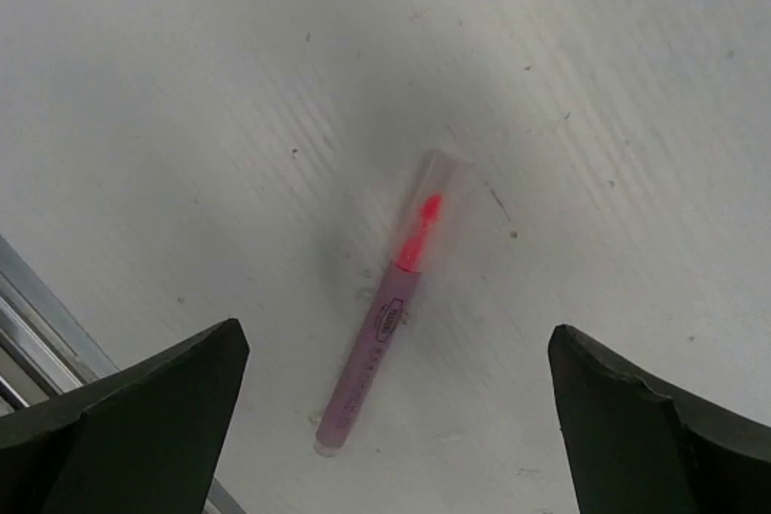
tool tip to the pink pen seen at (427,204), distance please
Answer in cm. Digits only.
4.7
